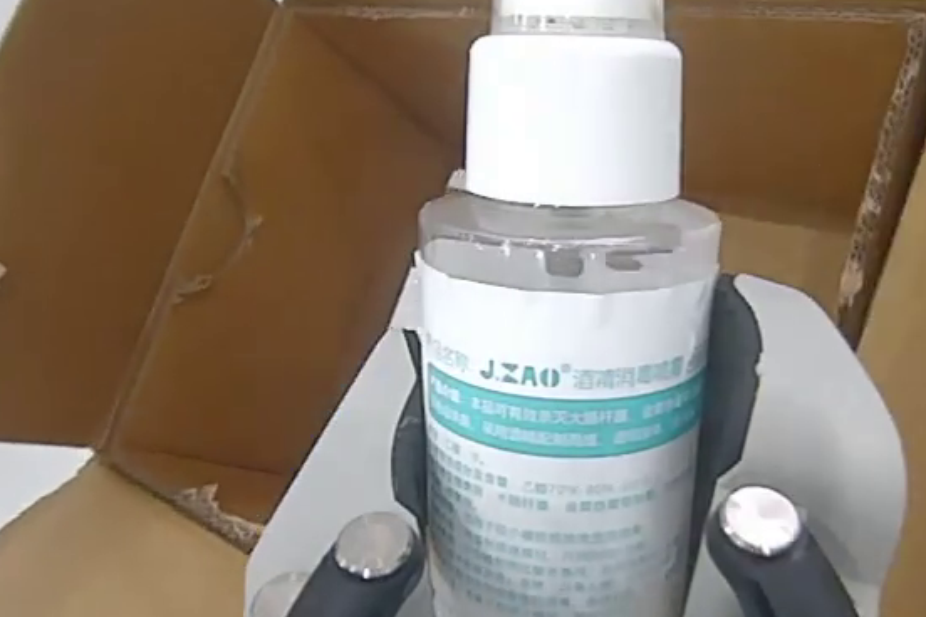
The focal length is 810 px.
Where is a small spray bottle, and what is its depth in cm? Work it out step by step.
Pixel: (564, 272)
Opposite edges: (423, 296), (710, 296)
Apparent span = 710 - 423 = 287 px
Actual span: about 3.6 cm
Depth = focal length * actual span / apparent span = 810 * 3.6 / 287 = 10.2 cm
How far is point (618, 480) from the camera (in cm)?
10.1
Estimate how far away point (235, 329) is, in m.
0.39
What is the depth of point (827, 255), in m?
0.39
